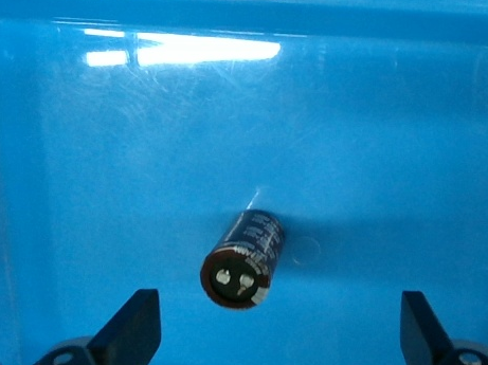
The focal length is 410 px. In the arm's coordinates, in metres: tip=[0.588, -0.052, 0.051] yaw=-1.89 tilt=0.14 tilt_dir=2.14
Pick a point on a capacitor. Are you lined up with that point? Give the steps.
Capacitor: pixel (245, 260)
Spot straight below the gripper: (295, 257)
Offset right in the image ≈ -0.015 m
Offset up in the image ≈ 0.020 m
Image right, in the arm's axes = (cos(yaw), sin(yaw)) = (cos(-1.89), sin(-1.89)) = (-0.314, -0.949)
Image up, in the arm's axes = (-sin(yaw), cos(yaw)) = (0.949, -0.314)
Move = offset right · image right + offset up · image up = -0.015 · (-0.314, -0.949) + 0.020 · (0.949, -0.314) = (0.024, 0.008) m
Goal = tip + move = (0.588, -0.052) + (0.024, 0.008) = (0.612, -0.044) m
Length of the move = √(0.024² + 0.008²) = 0.025 m
Lined up (within 0.02 m)? 0.025 ≥ 0.02, so no
